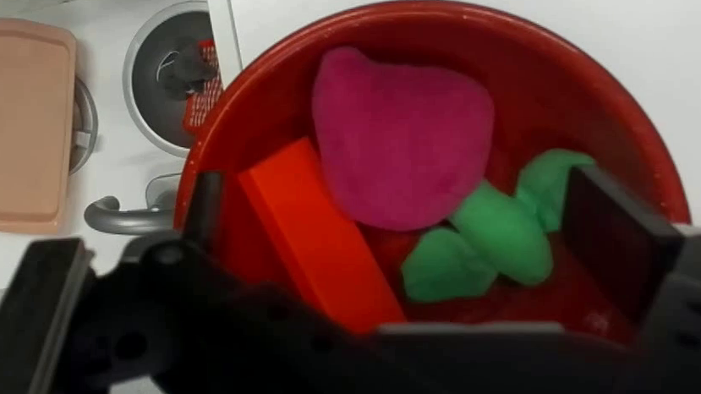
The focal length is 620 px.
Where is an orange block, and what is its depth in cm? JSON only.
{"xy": [329, 245], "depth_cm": 21.9}
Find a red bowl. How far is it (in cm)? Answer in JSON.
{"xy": [423, 12], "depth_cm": 19.8}
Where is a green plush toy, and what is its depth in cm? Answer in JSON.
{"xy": [503, 233], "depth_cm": 21.6}
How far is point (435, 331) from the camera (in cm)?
9.7
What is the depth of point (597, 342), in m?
0.095
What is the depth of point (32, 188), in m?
0.670
